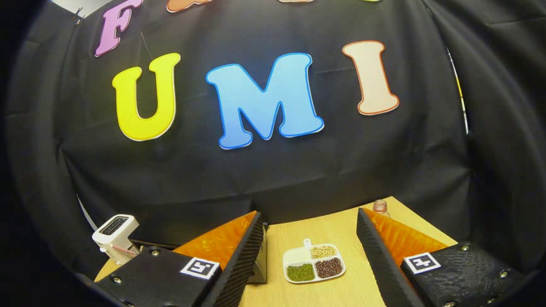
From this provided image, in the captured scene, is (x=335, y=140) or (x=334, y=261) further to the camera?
(x=335, y=140)

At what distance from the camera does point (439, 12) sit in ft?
1.55

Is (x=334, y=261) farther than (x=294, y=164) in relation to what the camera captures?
No

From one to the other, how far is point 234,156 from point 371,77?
573 mm

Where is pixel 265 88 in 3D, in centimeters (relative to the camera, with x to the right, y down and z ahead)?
(-2.7, -23.1, 61.6)

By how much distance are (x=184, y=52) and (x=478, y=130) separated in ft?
4.01

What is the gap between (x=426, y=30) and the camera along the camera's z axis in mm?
553

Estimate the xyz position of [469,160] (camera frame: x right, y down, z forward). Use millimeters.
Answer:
(885, 75, 603)

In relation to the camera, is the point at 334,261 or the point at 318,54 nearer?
the point at 334,261

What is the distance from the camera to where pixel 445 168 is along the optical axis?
65.3cm

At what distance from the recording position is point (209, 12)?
562 millimetres

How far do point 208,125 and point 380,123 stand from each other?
0.60 meters

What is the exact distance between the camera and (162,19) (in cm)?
55.7

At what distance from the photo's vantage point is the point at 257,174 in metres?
0.67

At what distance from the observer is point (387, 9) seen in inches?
22.35

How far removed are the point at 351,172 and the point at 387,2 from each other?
2.904 ft

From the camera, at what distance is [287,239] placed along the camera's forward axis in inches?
24.37

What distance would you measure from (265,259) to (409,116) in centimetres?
76.3

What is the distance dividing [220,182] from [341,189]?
0.42 meters

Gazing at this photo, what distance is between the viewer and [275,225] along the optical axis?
2.336ft

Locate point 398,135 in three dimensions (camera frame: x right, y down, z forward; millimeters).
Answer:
(471, -67, 661)
